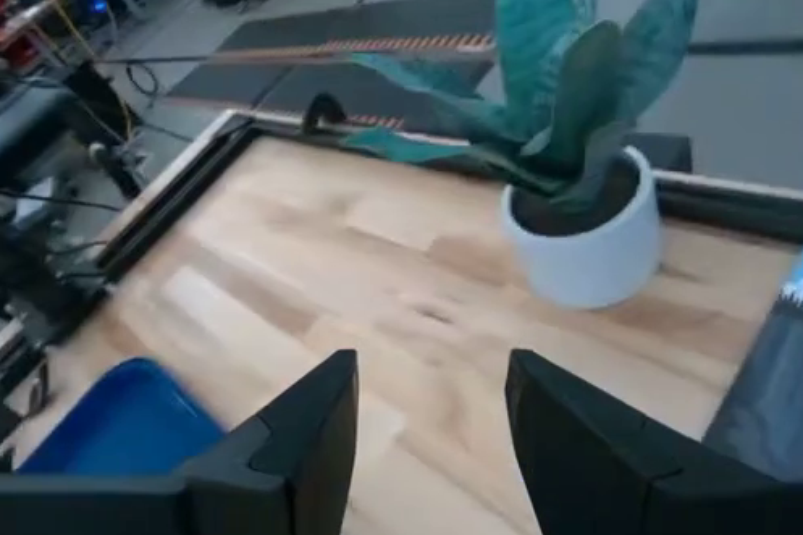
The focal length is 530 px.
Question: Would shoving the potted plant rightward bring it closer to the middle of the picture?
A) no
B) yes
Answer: A

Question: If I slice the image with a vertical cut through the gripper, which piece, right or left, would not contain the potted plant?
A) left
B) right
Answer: A

